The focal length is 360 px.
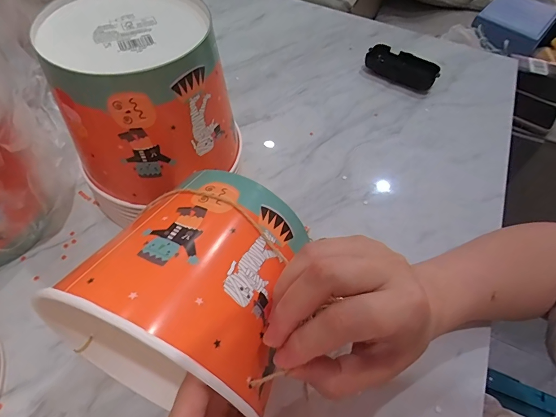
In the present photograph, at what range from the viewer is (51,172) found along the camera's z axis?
0.365 metres

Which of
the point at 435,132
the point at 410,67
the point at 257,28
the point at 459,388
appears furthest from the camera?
the point at 257,28

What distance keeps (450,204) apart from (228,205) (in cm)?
30.2

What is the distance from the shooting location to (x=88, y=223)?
38.9 centimetres

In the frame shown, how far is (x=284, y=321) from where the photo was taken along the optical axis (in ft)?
0.632

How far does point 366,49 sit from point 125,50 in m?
0.434

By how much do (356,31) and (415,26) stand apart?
2.261ft

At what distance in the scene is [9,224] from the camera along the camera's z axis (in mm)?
322

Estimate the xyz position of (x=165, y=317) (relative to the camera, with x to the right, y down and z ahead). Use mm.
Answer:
(-57, 55, 182)

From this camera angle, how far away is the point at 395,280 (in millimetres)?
194

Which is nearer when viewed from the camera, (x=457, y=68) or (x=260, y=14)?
(x=457, y=68)

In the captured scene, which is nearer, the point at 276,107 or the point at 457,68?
the point at 276,107

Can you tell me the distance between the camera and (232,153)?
1.186 feet

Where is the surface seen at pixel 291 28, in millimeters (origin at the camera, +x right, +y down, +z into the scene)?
(23, -317, 630)

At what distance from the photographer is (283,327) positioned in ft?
0.634

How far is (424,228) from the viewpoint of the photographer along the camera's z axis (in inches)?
16.10

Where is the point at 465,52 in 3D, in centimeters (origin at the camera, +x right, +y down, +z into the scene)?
(31.6, -26.3, 60.5)

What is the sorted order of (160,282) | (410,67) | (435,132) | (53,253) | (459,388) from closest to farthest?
(160,282)
(459,388)
(53,253)
(435,132)
(410,67)

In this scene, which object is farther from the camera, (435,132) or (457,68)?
(457,68)

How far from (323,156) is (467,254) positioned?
208 millimetres

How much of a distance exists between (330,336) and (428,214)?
11.27 inches

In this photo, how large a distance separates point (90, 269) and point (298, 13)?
0.619 meters

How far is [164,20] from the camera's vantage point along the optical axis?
0.292 metres
